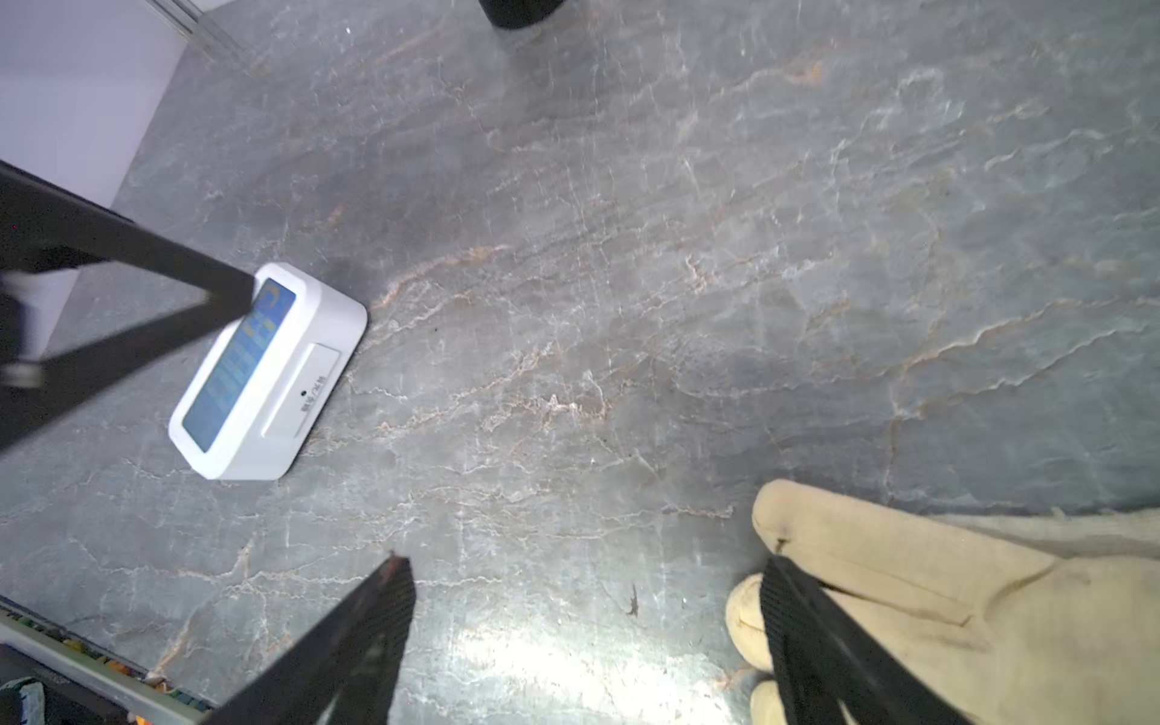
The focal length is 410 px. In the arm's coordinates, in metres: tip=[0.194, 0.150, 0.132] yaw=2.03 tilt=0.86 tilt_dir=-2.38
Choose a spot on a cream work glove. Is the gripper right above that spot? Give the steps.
Cream work glove: pixel (911, 596)
Where the gripper would land: (664, 544)
Error right in the picture ≈ 0.097 m
Error up in the picture ≈ -0.013 m
Picture right, in the arm's axes = (cos(yaw), sin(yaw)) = (cos(2.03), sin(2.03)) = (-0.443, 0.896)
Picture up, in the arm's axes = (-sin(yaw), cos(yaw)) = (-0.896, -0.443)
Move = error right × picture right + error up × picture up = 0.097 × (-0.443, 0.896) + (-0.013) × (-0.896, -0.443) = (-0.031, 0.093) m
Goal = tip + move = (0.194, 0.150) + (-0.031, 0.093) = (0.163, 0.243) m
Distance to move = √((-0.031)² + 0.093²) = 0.098 m
Lined up (within 0.02 m)? 0.098 ≥ 0.02, so no
